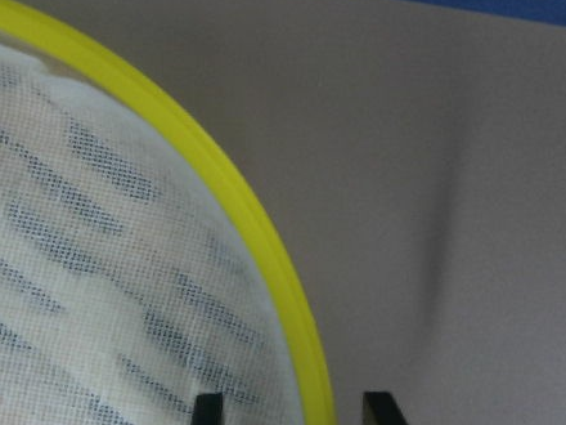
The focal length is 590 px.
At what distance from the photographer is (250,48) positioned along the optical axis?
0.187 meters

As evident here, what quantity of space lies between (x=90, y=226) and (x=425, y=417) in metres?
0.124

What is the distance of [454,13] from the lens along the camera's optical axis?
0.627ft

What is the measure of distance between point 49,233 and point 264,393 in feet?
0.241

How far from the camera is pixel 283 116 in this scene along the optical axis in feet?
0.619

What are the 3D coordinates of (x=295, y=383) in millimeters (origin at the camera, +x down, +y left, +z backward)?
(44, -3, -154)

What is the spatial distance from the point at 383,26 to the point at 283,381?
0.371 ft

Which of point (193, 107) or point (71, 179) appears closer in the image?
point (71, 179)

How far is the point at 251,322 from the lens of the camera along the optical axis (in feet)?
0.527

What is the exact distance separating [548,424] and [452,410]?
0.033m

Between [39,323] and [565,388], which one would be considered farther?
[565,388]

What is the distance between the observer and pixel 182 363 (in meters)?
0.164

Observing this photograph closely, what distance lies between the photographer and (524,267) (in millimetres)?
198

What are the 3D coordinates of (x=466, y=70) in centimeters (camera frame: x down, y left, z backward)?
(-4.5, -5.8, -19.2)

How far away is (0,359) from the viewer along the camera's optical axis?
6.53 inches

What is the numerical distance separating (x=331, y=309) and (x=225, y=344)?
44mm

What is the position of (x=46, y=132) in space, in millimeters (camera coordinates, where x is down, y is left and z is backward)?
(-22, 64, -157)

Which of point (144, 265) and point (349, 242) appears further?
point (349, 242)

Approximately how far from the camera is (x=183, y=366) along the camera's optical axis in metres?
0.164

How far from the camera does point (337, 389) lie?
19.5 cm
